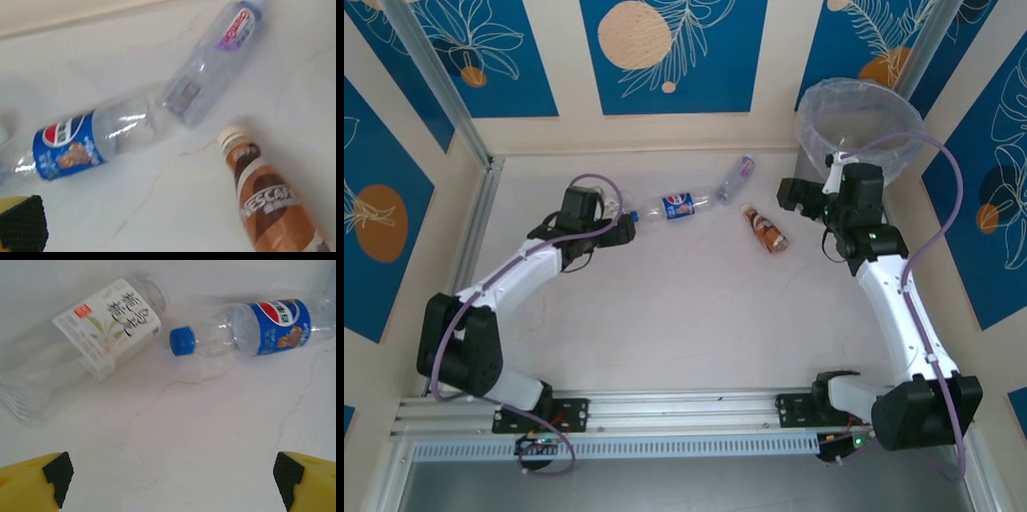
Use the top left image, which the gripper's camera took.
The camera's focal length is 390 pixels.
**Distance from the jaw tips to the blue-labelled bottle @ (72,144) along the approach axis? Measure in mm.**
Approximately 268 millimeters.

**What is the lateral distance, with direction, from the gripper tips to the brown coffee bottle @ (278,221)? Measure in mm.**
Right: 38 millimeters.

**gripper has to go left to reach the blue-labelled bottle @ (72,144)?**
Yep.

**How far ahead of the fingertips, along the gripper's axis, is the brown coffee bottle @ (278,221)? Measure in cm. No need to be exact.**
Approximately 15 centimeters.

